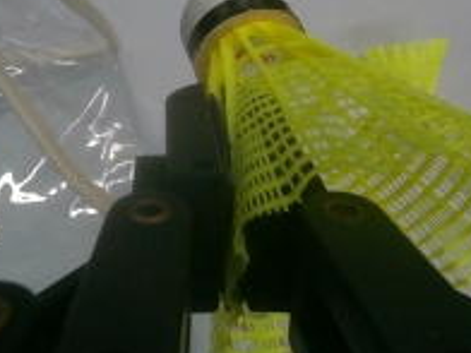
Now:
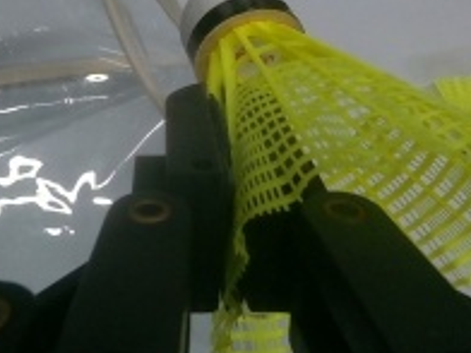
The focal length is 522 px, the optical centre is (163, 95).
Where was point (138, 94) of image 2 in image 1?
[57, 87]
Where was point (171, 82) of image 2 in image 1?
[92, 72]
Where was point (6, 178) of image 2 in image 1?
out of view
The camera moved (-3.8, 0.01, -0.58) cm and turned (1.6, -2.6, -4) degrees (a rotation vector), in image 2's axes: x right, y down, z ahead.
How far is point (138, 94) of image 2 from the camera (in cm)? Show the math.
Same point in image 1: (57, 87)
Lens distortion: small
Without the rotation = (57, 87) rotated by (-1.6, 2.6, 4) degrees = (82, 95)
Parallax in x = 82 − 138 = -56 px
Pixels from centre = 82 − 163 = -81 px
Depth = (focal length × move right − pixels from centre × move ahead) ÷ parallax = (522 × (-3.8) − (-81) × (-0.58)) ÷ (-56) = (-1983.6 − 46.98) ÷ (-56) = -2030.58 ÷ (-56) = 36.3 cm
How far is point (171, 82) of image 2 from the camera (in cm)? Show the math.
Same point in image 1: (92, 72)
Lens distortion: small
Without the rotation = (92, 72) rotated by (-1.6, 2.6, 4) degrees = (117, 83)
Parallax in x = 117 − 171 = -54 px
Pixels from centre = 117 − 163 = -46 px
Depth = (focal length × move right − pixels from centre × move ahead) ÷ parallax = (522 × (-3.8) − (-46) × (-0.58)) ÷ (-54) = (-1983.6 − 26.68) ÷ (-54) = -2010.28 ÷ (-54) = 37.2 cm
